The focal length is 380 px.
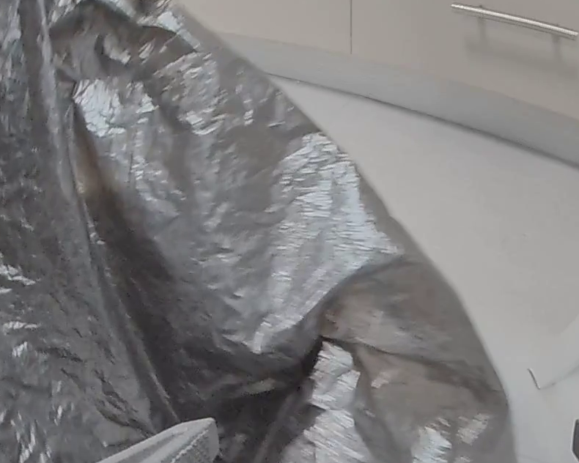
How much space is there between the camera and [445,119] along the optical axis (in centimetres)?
59.5

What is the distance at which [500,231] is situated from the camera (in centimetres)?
43.7

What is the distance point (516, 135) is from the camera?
529 mm

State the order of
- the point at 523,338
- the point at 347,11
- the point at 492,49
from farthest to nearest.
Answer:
the point at 347,11
the point at 492,49
the point at 523,338

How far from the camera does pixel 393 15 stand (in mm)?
463

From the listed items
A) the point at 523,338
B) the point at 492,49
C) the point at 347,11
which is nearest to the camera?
the point at 523,338

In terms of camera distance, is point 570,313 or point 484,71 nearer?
point 570,313

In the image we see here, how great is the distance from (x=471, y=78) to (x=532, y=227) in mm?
223

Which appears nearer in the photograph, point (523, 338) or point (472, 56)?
point (523, 338)

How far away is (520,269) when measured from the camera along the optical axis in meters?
0.397

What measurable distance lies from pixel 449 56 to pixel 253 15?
33.5 cm

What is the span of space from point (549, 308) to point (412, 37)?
39.7 centimetres

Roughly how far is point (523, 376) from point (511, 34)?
405 mm

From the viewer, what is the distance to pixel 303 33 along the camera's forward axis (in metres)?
0.572

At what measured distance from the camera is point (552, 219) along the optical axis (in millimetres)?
435

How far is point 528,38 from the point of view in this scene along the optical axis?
37.3 centimetres

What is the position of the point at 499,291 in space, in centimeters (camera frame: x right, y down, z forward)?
(23.6, 7.0, 38.5)

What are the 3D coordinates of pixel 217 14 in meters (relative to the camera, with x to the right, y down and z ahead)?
(-0.143, -0.383, 0.641)

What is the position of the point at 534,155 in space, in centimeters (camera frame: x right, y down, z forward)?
(38.5, -12.6, 51.7)

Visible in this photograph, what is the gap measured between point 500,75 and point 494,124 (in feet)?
0.425

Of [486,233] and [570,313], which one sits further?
[486,233]

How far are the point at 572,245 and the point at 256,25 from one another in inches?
23.58

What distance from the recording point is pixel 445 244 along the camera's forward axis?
438mm
